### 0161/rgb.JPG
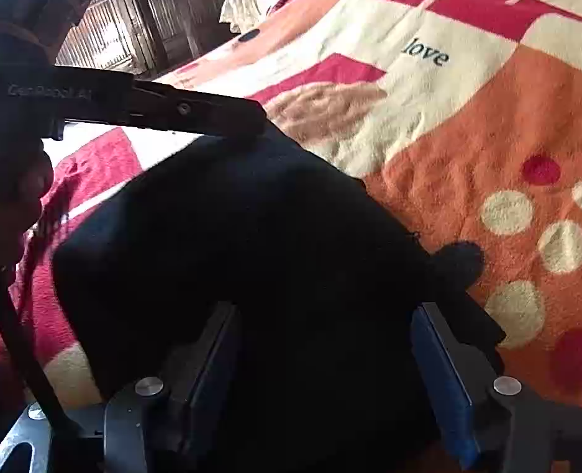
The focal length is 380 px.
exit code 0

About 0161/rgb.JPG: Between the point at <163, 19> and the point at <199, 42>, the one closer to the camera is the point at <199, 42>.
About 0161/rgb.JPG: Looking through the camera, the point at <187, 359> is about 88 mm away.
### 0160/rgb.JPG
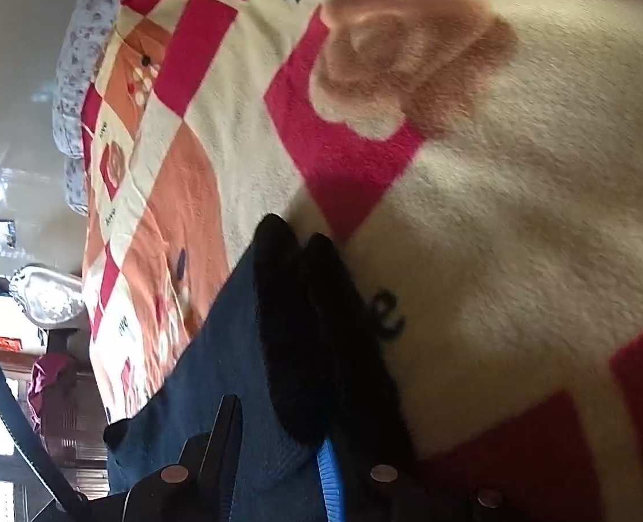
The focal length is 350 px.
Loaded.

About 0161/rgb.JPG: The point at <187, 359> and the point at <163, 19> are 2496 mm apart.
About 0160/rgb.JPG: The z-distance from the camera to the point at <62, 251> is 1557 mm.
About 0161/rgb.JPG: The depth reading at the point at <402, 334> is 140 mm.
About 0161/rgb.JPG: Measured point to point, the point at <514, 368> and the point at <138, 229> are 181 mm apart.
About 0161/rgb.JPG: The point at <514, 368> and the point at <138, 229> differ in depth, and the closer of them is the point at <514, 368>.
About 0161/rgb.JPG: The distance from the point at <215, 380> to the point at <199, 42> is 1823 mm.
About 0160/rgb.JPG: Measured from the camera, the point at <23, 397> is 1812 mm away.
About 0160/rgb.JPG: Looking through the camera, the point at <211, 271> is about 248 mm away.
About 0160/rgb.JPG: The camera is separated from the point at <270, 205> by 193 mm.
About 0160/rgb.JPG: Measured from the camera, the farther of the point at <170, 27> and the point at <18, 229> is the point at <18, 229>.
